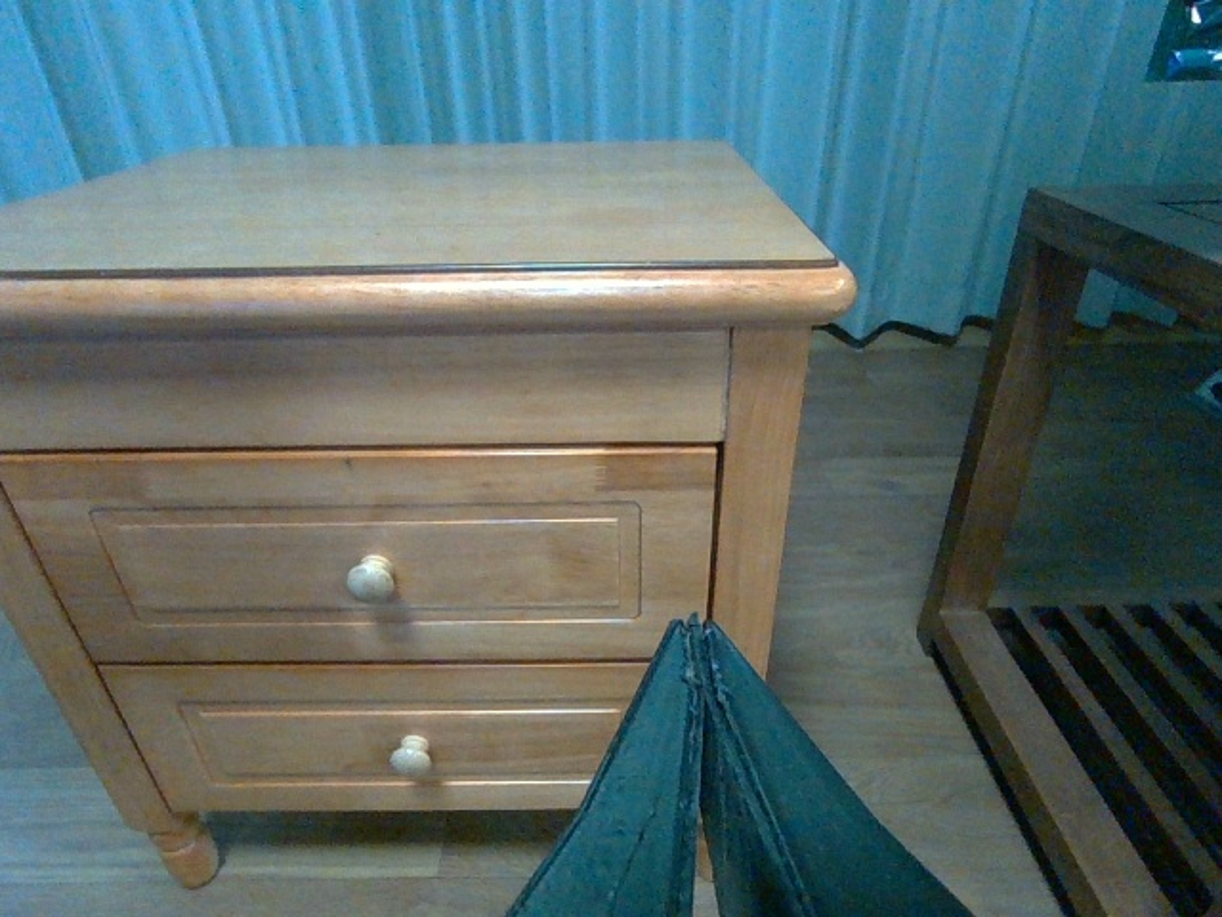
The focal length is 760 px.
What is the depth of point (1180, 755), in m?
0.620
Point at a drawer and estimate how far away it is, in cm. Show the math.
Position in the image: (548, 553)
Edge pixels: (42, 561), (708, 552)
Span in pixels = √((708 - 42)² + (561 - 552)²) = 666 px
Real span ≈ 36.4 cm
Distance = focal length × real span / span in pixels = 760 × 36.4 / 666 = 41.5 cm
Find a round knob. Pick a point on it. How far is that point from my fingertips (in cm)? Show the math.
Where the fingertips would meet: pixel (671, 638), depth ≈ 10.0 cm
Round knob: pixel (371, 581), depth ≈ 40.1 cm
Forward = object depth - fingertip depth = 40.1 - 10.0 = 30.1 cm
Right of the fingertips ≈ -13.5 cm
Down from the fingertips ≈ 3.8 cm
Total distance = √(forward² + right² + down²) = √(30.1² + (-13.5)² + 3.8²) = 33.2 cm
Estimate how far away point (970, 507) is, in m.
0.719
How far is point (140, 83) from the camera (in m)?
1.177
